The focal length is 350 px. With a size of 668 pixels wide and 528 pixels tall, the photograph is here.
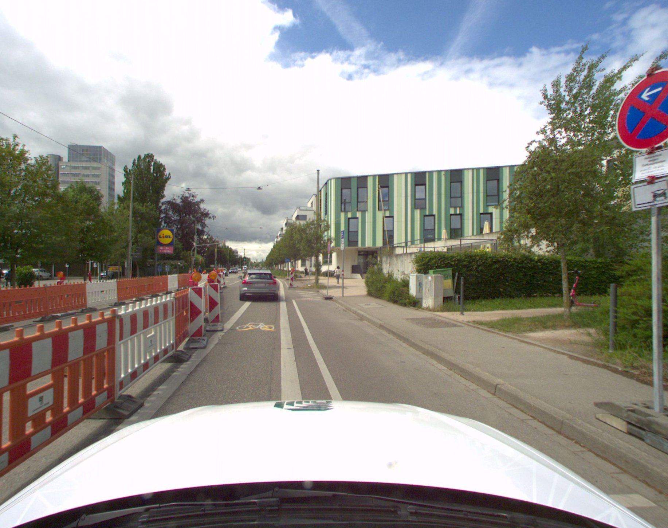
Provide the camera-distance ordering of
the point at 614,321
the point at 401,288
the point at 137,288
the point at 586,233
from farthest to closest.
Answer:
the point at 137,288 > the point at 401,288 > the point at 586,233 > the point at 614,321

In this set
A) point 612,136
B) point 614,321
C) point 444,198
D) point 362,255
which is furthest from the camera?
point 362,255

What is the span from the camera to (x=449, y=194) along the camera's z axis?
124ft

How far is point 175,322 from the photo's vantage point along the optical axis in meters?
5.68

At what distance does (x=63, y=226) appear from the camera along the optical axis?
803 inches

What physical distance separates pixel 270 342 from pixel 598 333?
5.96 meters

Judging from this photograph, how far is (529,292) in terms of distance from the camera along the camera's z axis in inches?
557

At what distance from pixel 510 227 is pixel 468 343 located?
3627mm

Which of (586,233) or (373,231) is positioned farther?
(373,231)

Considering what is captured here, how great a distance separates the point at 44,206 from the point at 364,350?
25.3m

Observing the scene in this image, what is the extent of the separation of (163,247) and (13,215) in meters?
35.6

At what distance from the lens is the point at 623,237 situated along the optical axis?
5.52 metres

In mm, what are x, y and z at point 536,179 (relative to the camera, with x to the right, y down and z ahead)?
(4947, -2074, 9336)

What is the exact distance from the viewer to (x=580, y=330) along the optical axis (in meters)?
8.31

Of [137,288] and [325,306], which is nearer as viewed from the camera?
[325,306]

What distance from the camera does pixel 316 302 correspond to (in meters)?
16.3

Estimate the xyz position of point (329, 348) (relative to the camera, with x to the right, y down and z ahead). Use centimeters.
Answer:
(-12, 163, 689)

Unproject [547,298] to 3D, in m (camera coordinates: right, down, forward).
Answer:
(7.62, 1.23, 13.66)

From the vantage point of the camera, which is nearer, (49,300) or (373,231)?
(49,300)

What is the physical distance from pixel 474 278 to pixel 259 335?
8.62 m

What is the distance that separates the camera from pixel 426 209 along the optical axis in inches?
1505

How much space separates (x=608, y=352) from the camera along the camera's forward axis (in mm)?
5932

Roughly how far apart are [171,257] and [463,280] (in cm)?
5677
